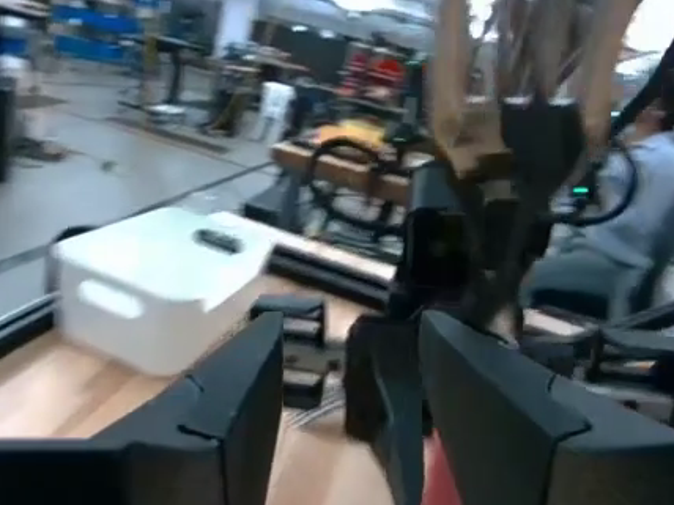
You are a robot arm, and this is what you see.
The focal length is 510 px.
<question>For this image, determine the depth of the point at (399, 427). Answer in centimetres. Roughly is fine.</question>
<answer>The point at (399, 427) sits about 18 cm away.</answer>
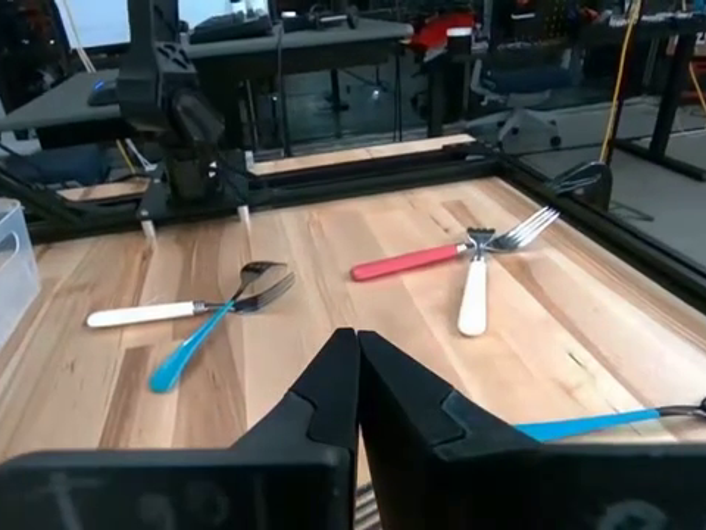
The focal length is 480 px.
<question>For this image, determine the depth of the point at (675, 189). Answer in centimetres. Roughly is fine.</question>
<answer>The point at (675, 189) sits about 269 cm away.</answer>
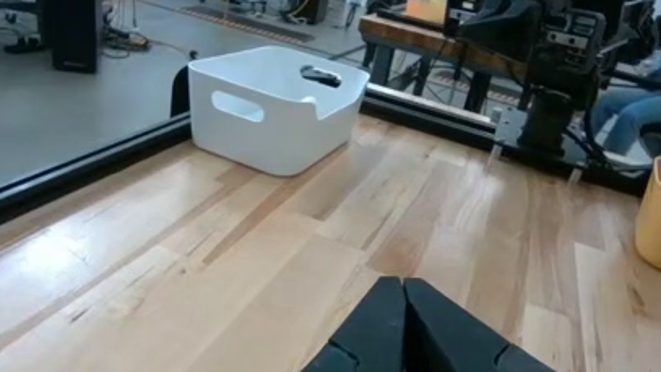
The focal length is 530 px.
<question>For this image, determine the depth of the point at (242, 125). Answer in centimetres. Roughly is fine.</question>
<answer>The point at (242, 125) sits about 52 cm away.</answer>
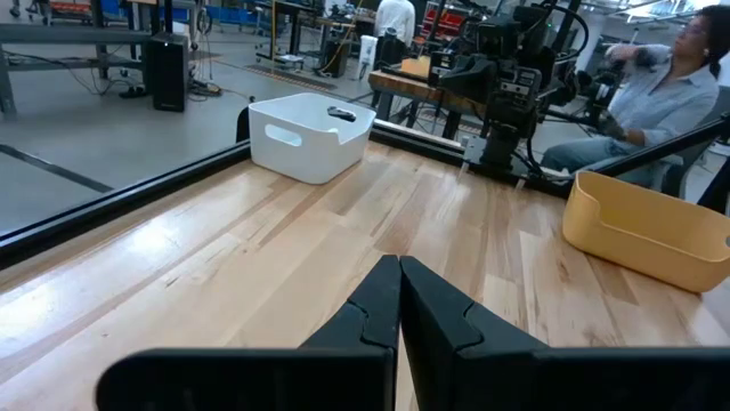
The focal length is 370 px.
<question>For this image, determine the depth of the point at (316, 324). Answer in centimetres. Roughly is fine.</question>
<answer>The point at (316, 324) sits about 30 cm away.</answer>
